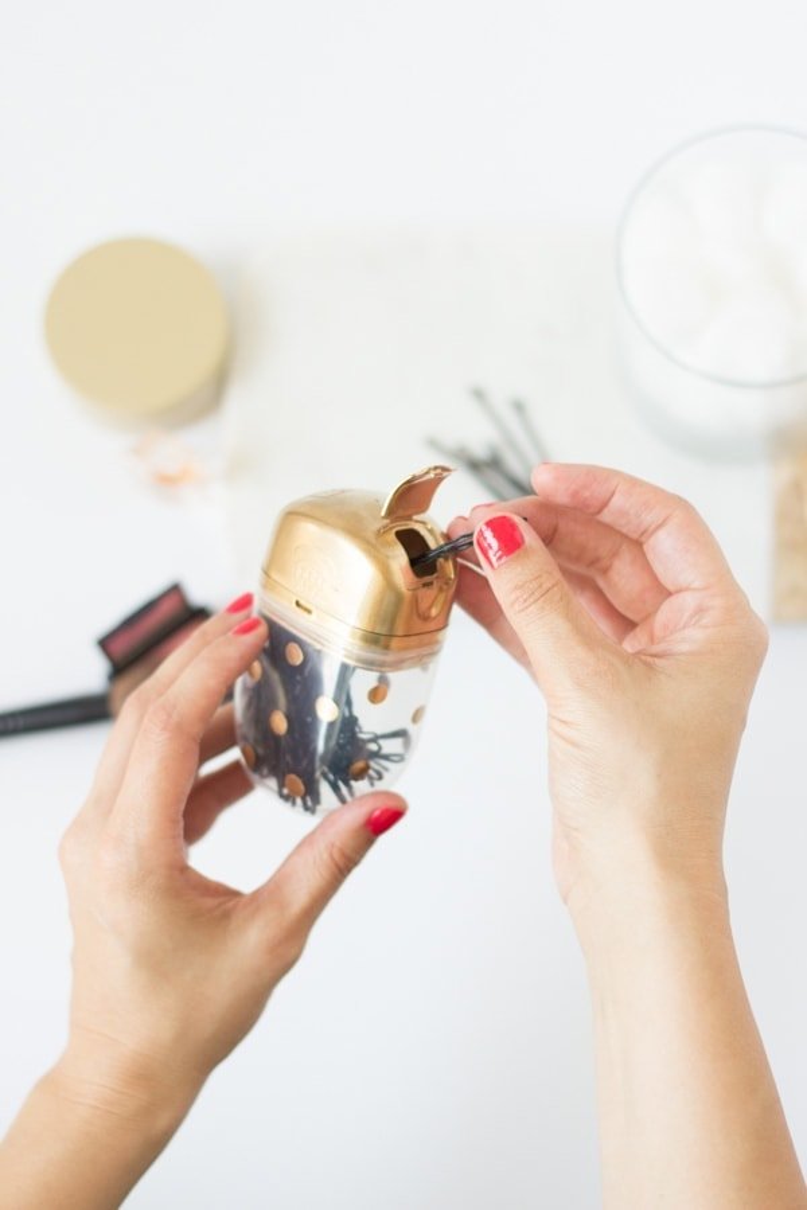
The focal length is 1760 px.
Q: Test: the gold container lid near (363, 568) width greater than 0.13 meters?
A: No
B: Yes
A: A
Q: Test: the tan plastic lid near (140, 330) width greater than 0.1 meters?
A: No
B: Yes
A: A
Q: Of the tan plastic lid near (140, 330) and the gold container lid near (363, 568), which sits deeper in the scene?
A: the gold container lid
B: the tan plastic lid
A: B
